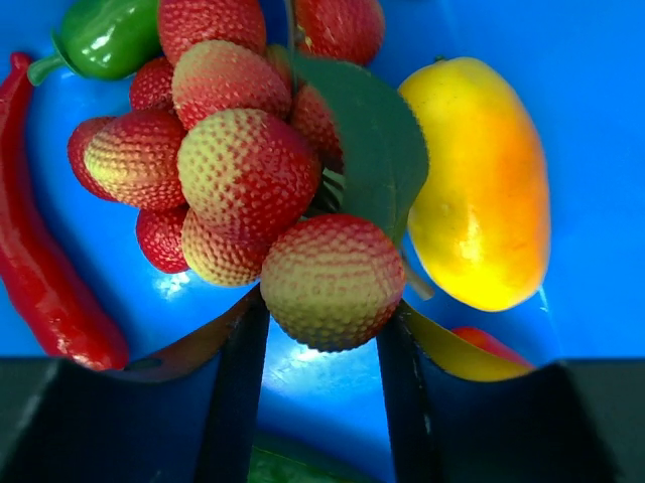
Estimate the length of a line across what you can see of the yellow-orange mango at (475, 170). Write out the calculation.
Real size ≈ 10.4 cm
Endpoints: (468, 58), (485, 310)
Size in the image = √((485 − 468)² + (310 − 58)²) = 253 px
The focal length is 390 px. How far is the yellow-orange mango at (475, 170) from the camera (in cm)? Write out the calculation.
Distance = focal length × real size / size in the image = 390 × 10.4 / 253 = 16.0 cm
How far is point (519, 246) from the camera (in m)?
0.15
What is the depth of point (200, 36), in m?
0.12
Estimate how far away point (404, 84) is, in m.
0.16
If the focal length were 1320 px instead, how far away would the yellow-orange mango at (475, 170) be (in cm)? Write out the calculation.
Distance = focal length × real size / size in the image = 1320 × 10.4 / 253 = 54.3 cm
